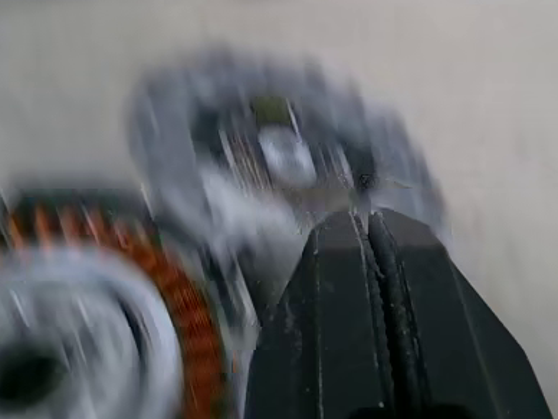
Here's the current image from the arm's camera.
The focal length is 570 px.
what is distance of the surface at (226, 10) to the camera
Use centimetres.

About 21.2 cm.

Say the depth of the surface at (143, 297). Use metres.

About 0.121 m.

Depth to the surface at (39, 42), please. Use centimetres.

About 19.2 cm.

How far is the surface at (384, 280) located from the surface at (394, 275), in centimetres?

About 0.2 cm.

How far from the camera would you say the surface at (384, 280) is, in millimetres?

About 75 mm.

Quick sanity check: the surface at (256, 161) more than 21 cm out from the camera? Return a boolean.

False

